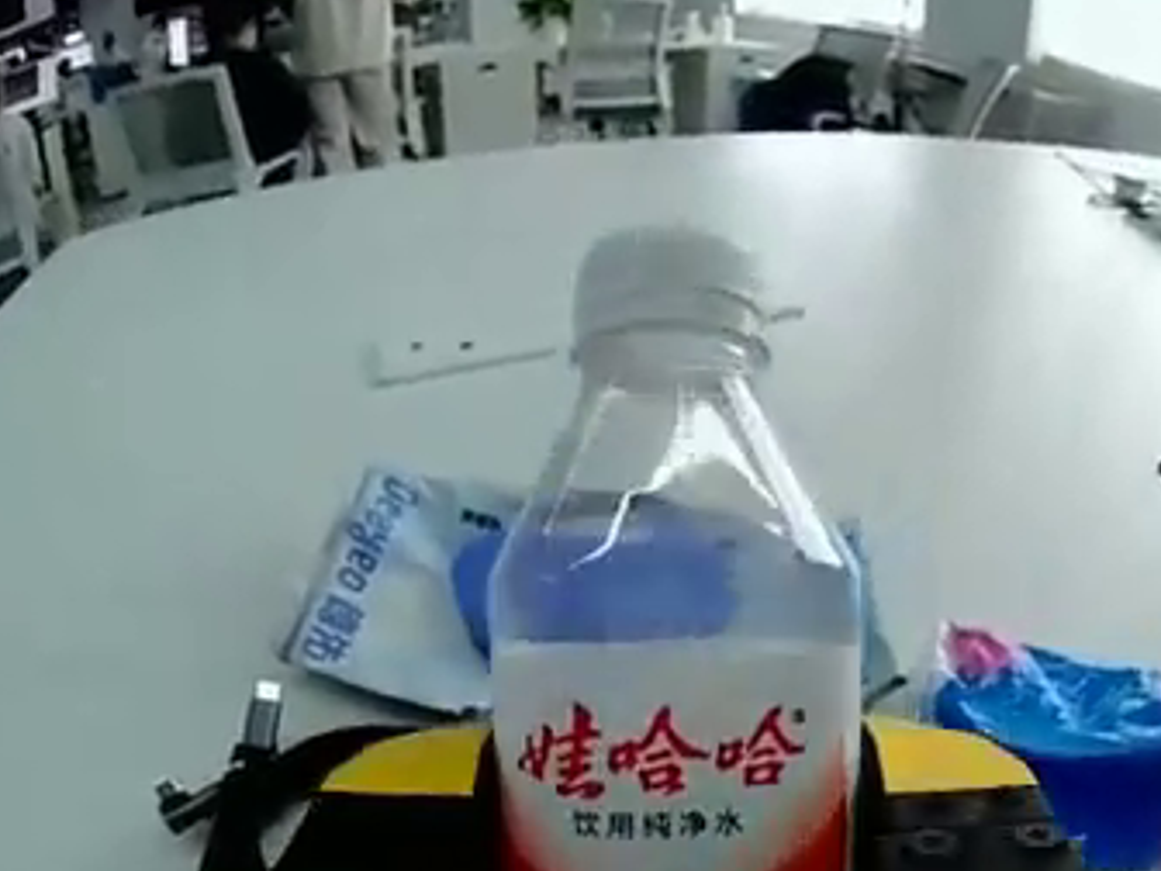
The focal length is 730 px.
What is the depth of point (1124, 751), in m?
0.178
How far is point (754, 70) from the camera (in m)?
3.006
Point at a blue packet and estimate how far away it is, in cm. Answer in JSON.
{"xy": [1141, 758], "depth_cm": 17.6}
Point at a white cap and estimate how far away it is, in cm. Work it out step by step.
Pixel: (665, 274)
Edge pixels: (578, 285), (761, 285)
Size in the image = 761 − 578 = 183 px
Real size ≈ 2.9 cm
Depth = focal length × real size / size in the image = 730 × 2.9 / 183 = 11.6 cm
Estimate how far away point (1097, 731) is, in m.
0.187
